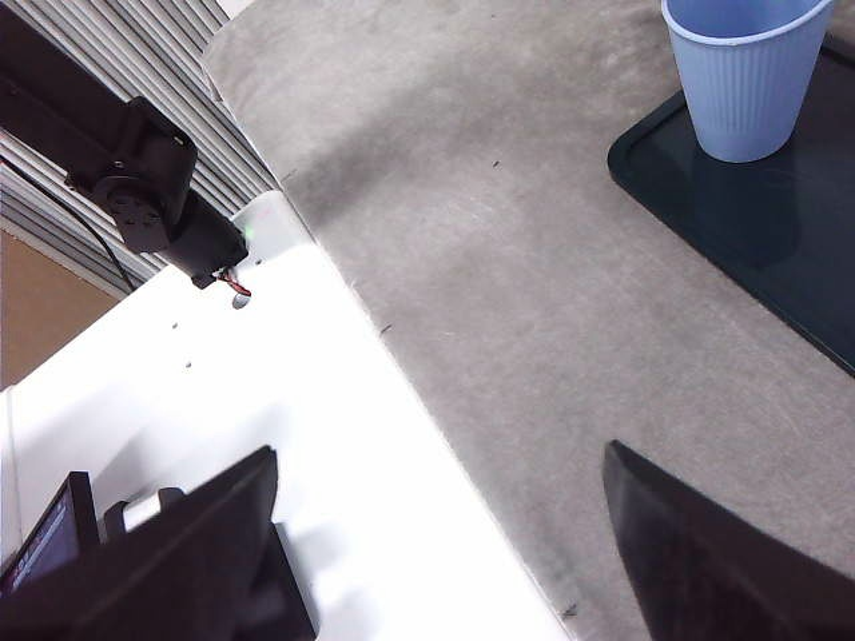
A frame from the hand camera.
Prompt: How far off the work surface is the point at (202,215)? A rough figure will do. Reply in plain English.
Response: The point at (202,215) is 2 inches above the work surface.

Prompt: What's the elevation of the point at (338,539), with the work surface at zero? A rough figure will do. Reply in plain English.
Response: The point at (338,539) is 0 inches above the work surface.

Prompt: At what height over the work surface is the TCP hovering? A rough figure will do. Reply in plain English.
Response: The fingertips are 9 inches off the work surface.

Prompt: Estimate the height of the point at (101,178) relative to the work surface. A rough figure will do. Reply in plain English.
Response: Relative to the work surface, the height of the point at (101,178) is 6 inches.

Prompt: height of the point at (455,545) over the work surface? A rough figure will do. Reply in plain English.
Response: Measured up from the work surface, the point at (455,545) is at 0 inches.

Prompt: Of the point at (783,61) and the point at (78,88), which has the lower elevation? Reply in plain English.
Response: The one that's lower is the point at (783,61).

